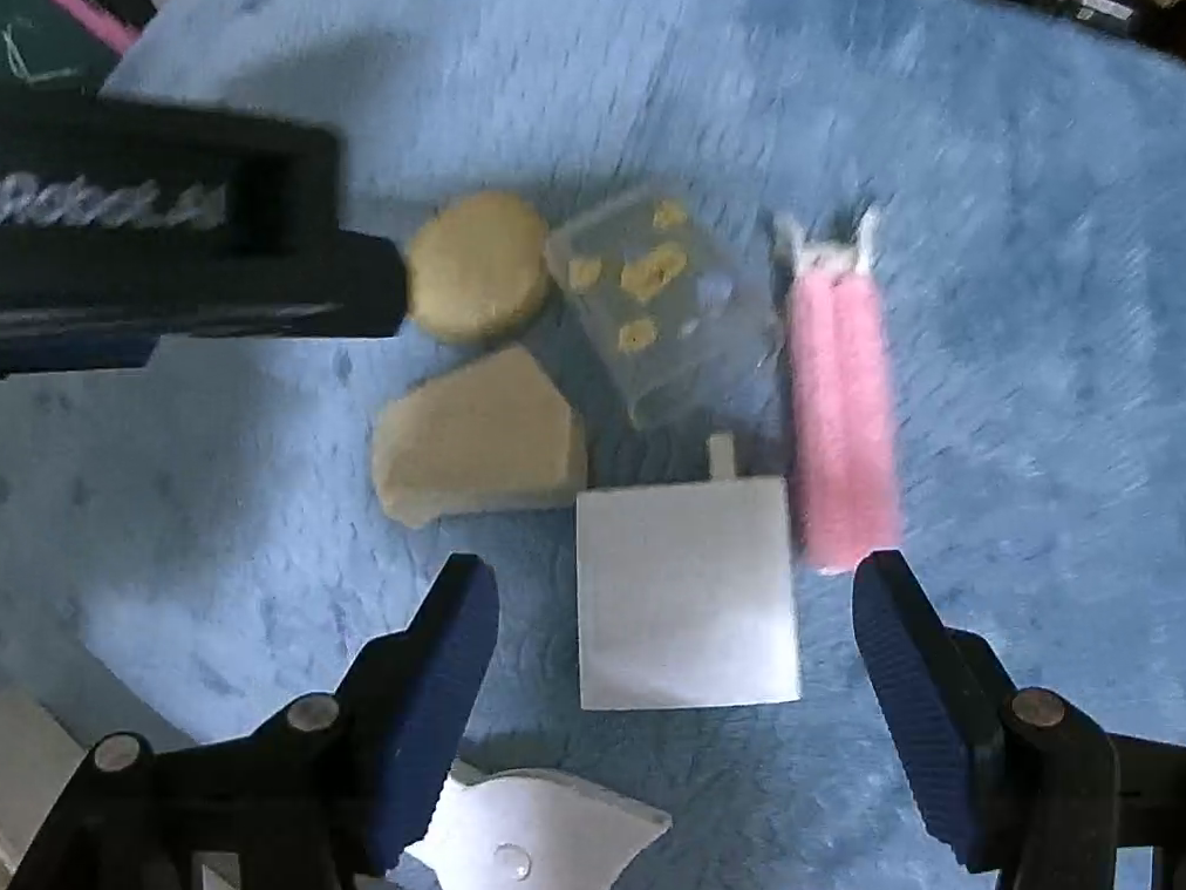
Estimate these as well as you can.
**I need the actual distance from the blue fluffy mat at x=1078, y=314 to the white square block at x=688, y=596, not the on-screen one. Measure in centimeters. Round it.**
Around 15 centimeters, point to point.

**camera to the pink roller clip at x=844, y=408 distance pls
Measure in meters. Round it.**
It's 0.19 meters away.

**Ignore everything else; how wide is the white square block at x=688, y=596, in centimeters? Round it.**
Close to 5 centimeters.

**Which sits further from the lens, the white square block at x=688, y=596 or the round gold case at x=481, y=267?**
the round gold case

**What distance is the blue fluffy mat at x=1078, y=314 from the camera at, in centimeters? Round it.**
Close to 21 centimeters.

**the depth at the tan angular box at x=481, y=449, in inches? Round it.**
8 inches.

